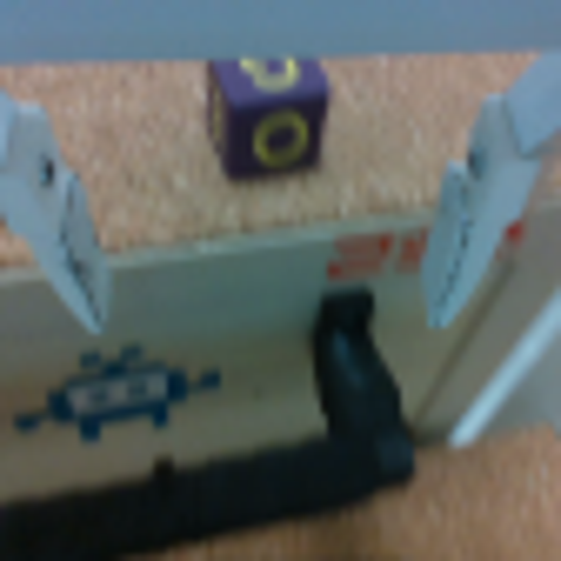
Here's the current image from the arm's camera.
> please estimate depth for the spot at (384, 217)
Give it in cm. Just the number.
24.7
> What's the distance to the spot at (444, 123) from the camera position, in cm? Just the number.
27.7
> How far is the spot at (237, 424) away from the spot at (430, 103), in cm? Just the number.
18.5
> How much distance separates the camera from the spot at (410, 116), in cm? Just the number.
27.8
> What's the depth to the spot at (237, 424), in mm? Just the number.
362
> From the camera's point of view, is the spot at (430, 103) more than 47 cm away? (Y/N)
N
